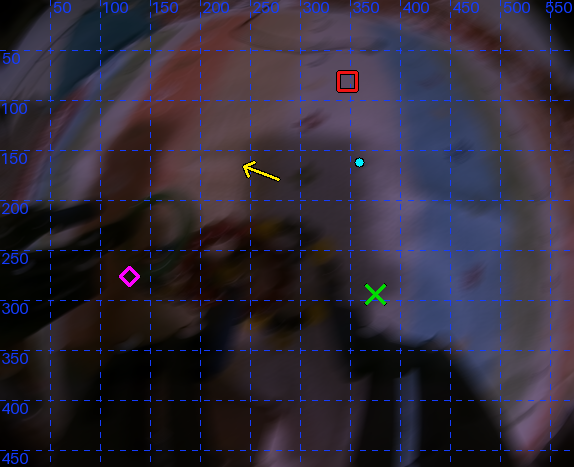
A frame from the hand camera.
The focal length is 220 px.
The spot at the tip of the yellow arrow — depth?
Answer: 15.9 cm
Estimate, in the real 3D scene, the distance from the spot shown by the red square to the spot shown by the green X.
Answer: 20.0 cm
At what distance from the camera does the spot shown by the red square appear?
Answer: 17.8 cm
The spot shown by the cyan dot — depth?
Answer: 15.0 cm
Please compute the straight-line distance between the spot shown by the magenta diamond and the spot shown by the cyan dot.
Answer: 20.1 cm
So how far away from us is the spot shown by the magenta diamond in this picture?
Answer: 14.5 cm
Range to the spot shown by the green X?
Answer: 12.7 cm
